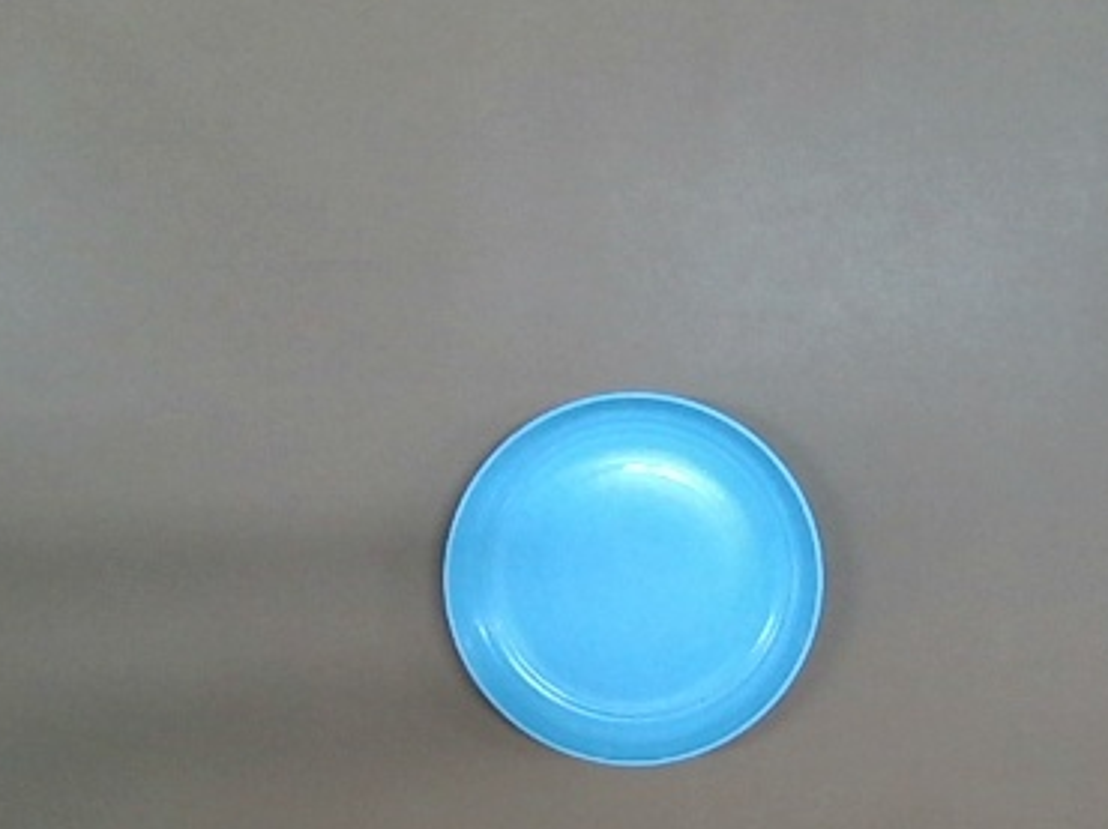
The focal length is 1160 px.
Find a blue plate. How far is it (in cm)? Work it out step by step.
Pixel: (633, 579)
Opposite edges: (444, 580), (825, 580)
Size in the image = 825 - 444 = 381 px
Actual size ≈ 19.8 cm
Distance from the camera = focal length × actual size / size in the image = 1160 × 19.8 / 381 = 60.3 cm
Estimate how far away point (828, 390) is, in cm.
61.7
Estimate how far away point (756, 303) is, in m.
0.61
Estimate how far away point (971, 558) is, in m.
0.63
